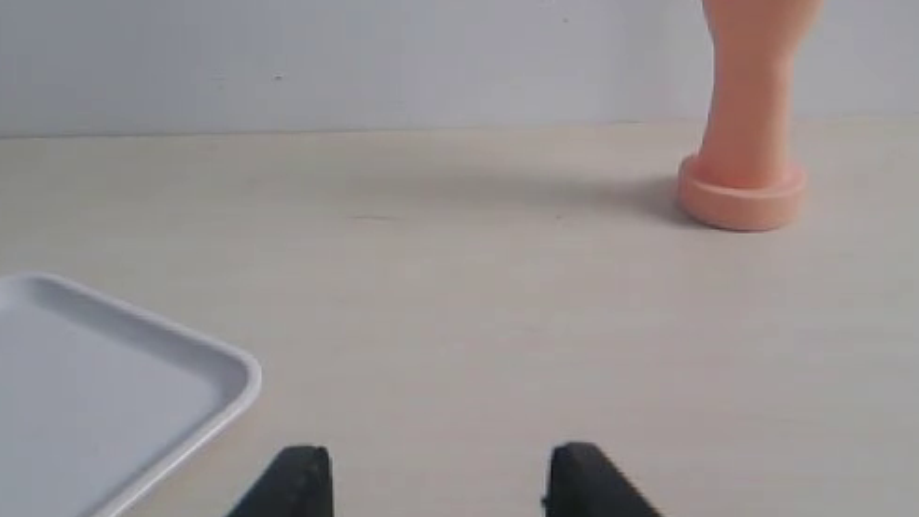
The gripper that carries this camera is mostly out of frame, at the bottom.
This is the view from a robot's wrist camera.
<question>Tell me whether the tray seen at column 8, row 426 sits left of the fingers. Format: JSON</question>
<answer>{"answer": true}</answer>
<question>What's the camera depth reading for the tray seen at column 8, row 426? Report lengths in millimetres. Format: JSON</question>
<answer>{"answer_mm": 413}</answer>
